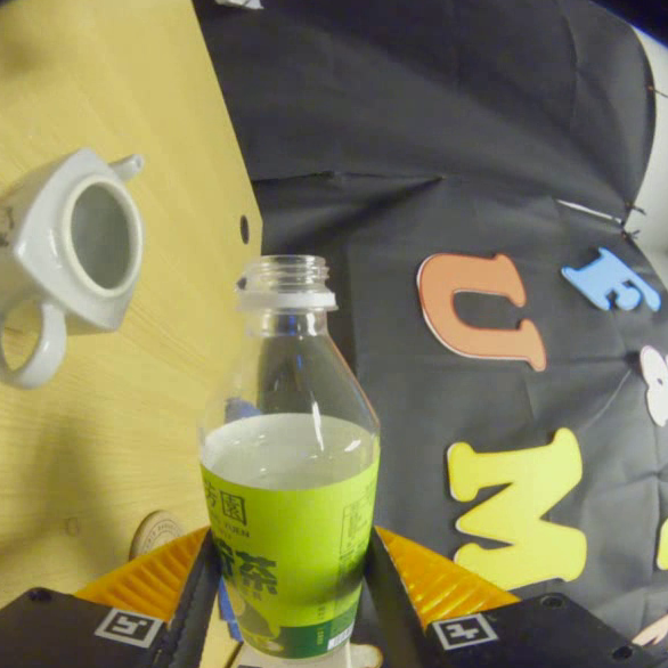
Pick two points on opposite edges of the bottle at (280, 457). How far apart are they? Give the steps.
Actual size ≈ 5.3 cm
Endpoints: (201, 457), (377, 457)
Size in pixels = 377 - 201 = 176 px
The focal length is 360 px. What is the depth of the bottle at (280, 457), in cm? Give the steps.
Depth = focal length * actual size / size in pixels = 360 * 5.3 / 176 = 10.8 cm
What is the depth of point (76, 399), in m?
0.21
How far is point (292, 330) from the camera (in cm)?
10.5
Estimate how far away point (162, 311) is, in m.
0.34
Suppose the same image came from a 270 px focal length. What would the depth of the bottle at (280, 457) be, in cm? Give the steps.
Depth = focal length * actual size / size in pixels = 270 * 5.3 / 176 = 8.1 cm
